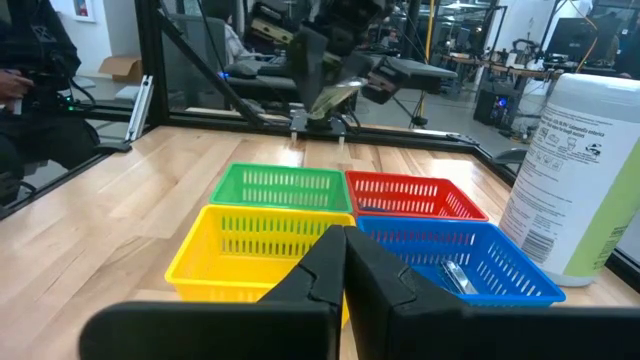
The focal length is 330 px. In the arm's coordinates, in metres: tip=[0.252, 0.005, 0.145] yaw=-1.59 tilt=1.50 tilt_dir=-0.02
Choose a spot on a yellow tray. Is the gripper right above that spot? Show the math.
Yellow tray: at (247, 243)
Going straight down, the gripper lands: below the image
Gap right in the image ≈ -0.072 m
Gap up in the image ≈ 0.191 m
Image right, in the arm's axes = (cos(yaw), sin(yaw)) = (cos(-1.59), sin(-1.59)) = (-0.019, -1.000)
Image up, in the arm's axes = (-sin(yaw), cos(yaw)) = (1.000, -0.019)
Move = gap right * image right + gap up * image up = -0.072 * (-0.019, -1.000) + 0.191 * (1.000, -0.019) = (0.192, 0.068) m
Goal = tip + move = (0.252, 0.005) + (0.192, 0.068) = (0.444, 0.073) m
Distance to move = sqrt(0.192^2 + 0.068^2) = 0.204 m
Lined up (within 0.02 m)? 0.204 >= 0.02, so no
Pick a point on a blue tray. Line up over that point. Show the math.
Blue tray: at (427, 241)
Going straight down, the gripper lands: below the image
Gap right in the image ≈ 0.120 m
Gap up in the image ≈ 0.200 m
Image right, in the arm's axes = (cos(yaw), sin(yaw)) = (cos(-1.59), sin(-1.59)) = (-0.019, -1.000)
Image up, in the arm's axes = (-sin(yaw), cos(yaw)) = (1.000, -0.019)
Move = gap right * image right + gap up * image up = 0.120 * (-0.019, -1.000) + 0.200 * (1.000, -0.019) = (0.198, -0.124) m
Goal = tip + move = (0.252, 0.005) + (0.198, -0.124) = (0.450, -0.119) m
Distance to move = sqrt(0.198^2 + (-0.124)^2) = 0.234 m
Already lined up (within 0.02 m)? 0.234 >= 0.02, so no
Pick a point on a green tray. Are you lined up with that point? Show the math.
Green tray: at (254, 185)
Going straight down, the gripper lands: below the image
Gap right in the image ≈ -0.086 m
Gap up in the image ≈ 0.306 m
Image right, in the arm's axes = (cos(yaw), sin(yaw)) = (cos(-1.59), sin(-1.59)) = (-0.019, -1.000)
Image up, in the arm's axes = (-sin(yaw), cos(yaw)) = (1.000, -0.019)
Move = gap right * image right + gap up * image up = -0.086 * (-0.019, -1.000) + 0.306 * (1.000, -0.019) = (0.308, 0.080) m
Goal = tip + move = (0.252, 0.005) + (0.308, 0.080) = (0.560, 0.085) m
Distance to move = sqrt(0.308^2 + 0.080^2) = 0.318 m
Lined up (within 0.02 m)? 0.318 >= 0.02, so no
